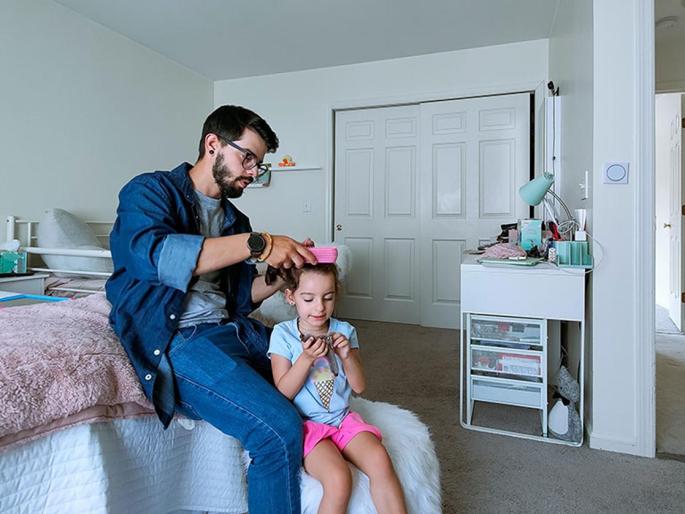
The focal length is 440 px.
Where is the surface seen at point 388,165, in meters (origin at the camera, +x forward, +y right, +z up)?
(4.14, 0.44, 0.86)

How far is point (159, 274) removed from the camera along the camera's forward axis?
0.98 meters

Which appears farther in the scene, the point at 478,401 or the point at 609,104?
the point at 478,401

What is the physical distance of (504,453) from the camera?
5.78ft

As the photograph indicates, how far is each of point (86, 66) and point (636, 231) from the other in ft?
12.0

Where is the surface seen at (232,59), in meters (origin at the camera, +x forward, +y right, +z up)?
(4.06, -1.02, 1.84)

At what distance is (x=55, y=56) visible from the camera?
118 inches

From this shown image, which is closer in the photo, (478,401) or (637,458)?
(637,458)

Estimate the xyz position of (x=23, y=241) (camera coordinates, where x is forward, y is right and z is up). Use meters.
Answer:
(2.85, -2.08, 0.10)

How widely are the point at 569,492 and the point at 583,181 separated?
1307 millimetres

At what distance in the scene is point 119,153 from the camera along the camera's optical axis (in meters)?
3.52

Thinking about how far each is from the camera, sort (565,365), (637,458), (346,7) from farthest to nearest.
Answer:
(346,7), (565,365), (637,458)

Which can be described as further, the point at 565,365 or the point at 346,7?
the point at 346,7

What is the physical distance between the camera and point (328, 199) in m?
4.28

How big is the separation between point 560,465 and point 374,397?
0.92m

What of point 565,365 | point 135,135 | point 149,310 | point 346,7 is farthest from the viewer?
point 135,135

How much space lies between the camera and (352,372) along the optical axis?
1.06 m

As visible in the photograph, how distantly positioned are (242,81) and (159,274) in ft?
13.5

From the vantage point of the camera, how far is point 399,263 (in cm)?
413

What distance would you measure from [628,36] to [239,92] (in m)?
3.75

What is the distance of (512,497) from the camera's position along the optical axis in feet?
4.79

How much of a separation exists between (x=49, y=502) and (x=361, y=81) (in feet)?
13.2

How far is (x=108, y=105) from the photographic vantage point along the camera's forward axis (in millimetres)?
3416
